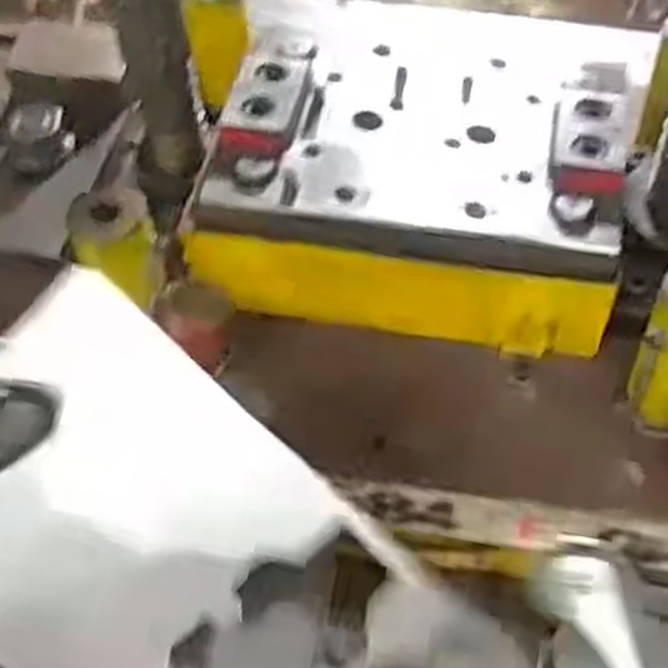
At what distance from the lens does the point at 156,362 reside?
0.350 meters

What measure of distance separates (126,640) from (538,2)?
1126mm

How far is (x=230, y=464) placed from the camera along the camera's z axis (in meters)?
0.368

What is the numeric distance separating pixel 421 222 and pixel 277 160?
0.088m

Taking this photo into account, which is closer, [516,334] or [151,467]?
[151,467]

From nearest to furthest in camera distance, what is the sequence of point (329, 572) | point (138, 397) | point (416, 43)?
1. point (138, 397)
2. point (329, 572)
3. point (416, 43)

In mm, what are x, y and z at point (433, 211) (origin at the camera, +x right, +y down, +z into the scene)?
(52, -65, 522)

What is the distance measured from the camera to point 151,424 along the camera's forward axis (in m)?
0.355

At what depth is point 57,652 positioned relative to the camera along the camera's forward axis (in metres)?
0.369

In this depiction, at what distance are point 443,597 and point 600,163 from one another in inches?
10.06

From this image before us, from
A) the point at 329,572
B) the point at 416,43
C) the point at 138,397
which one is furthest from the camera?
the point at 416,43

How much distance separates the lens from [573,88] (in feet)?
1.853

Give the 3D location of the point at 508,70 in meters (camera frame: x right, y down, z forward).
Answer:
(0.104, -0.157, 0.585)

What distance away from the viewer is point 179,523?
0.366m

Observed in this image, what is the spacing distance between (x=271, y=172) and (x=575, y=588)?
298 mm

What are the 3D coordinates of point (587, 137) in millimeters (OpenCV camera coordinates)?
(137, -106, 531)

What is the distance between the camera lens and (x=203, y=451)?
14.30 inches

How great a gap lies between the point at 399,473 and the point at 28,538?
9.35 inches

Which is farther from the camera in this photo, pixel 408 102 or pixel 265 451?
pixel 408 102

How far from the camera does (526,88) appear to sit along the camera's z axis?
0.572 metres

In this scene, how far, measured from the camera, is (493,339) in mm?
561

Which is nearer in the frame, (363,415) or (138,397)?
(138,397)

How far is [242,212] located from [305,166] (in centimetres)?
4.4
